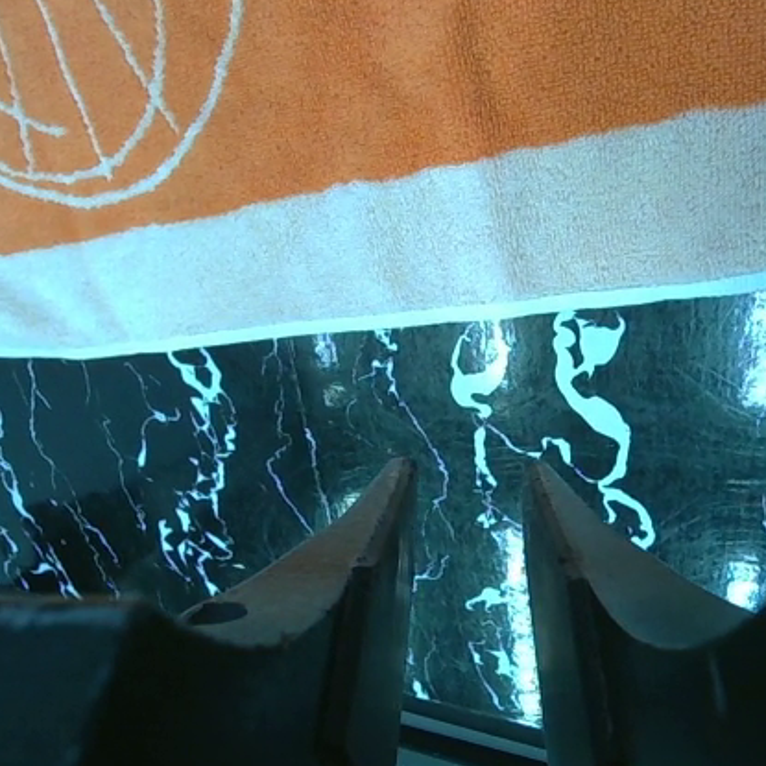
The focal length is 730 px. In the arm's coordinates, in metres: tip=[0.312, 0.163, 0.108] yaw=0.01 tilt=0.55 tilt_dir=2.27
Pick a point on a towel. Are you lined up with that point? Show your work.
Towel: at (159, 139)
Going straight down, the gripper lands at: (583, 315)
Error right in the image ≈ -0.151 m
Error up in the image ≈ 0.051 m
Image right, in the arm's axes = (cos(yaw), sin(yaw)) = (cos(0.01), sin(0.01)) = (1.000, 0.010)
Image up, in the arm's axes = (-sin(yaw), cos(yaw)) = (-0.010, 1.000)
Move = error right × image right + error up × image up = -0.151 × (1.000, 0.010) + 0.051 × (-0.010, 1.000) = (-0.152, 0.049) m
New position = tip + move = (0.312, 0.163) + (-0.152, 0.049) = (0.160, 0.212) m
Length of the move = √((-0.152)² + 0.049²) = 0.160 m
Lined up (within 0.02 m)? 0.160 ≥ 0.02, so no
